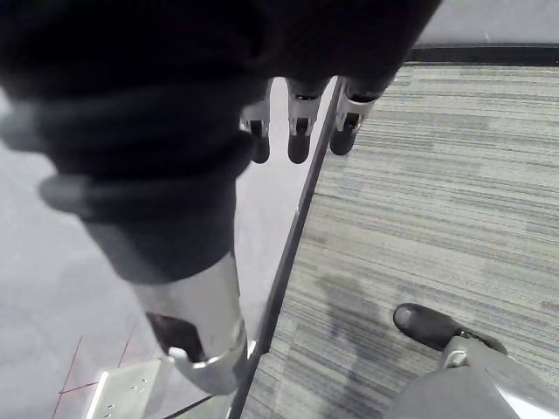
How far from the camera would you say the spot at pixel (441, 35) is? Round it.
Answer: 53 centimetres
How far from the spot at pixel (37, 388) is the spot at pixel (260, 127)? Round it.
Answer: 31 centimetres
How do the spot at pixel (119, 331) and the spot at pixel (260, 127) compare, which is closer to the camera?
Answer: The spot at pixel (260, 127)
